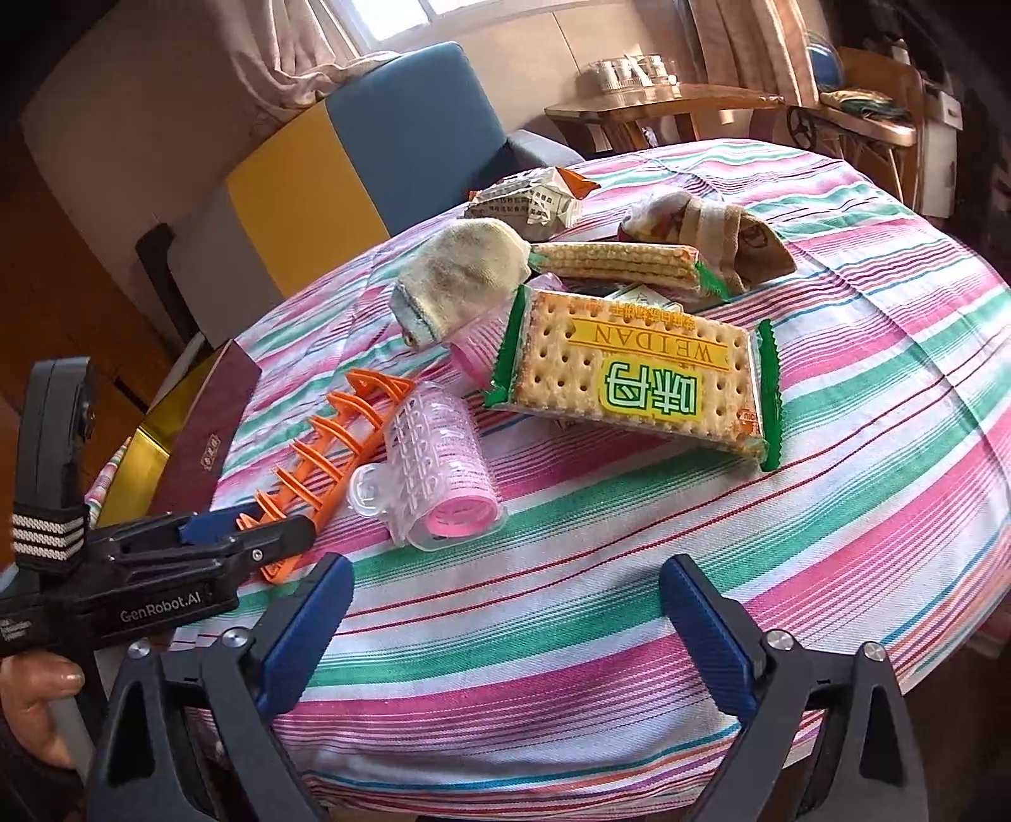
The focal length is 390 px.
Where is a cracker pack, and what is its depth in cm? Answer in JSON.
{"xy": [639, 386], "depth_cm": 12.0}
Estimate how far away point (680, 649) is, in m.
0.10
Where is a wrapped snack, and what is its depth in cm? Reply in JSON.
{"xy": [531, 200], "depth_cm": 24.5}
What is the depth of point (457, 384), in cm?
21.2
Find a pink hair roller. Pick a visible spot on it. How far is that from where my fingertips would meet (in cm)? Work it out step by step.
Where the fingertips would meet: pixel (507, 551), depth: about 12.9 cm
Pink hair roller: pixel (443, 462), depth: about 13.8 cm
Forward = object depth - fingertip depth = 13.8 - 12.9 = 0.9 cm
Right of the fingertips: about -2.3 cm
Down from the fingertips: about -3.0 cm
Straight-line distance = sqrt(forward^2 + right^2 + down^2) = sqrt(0.9^2 + (-2.3)^2 + (-3.0)^2) = 3.9 cm
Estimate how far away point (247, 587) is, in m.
0.18
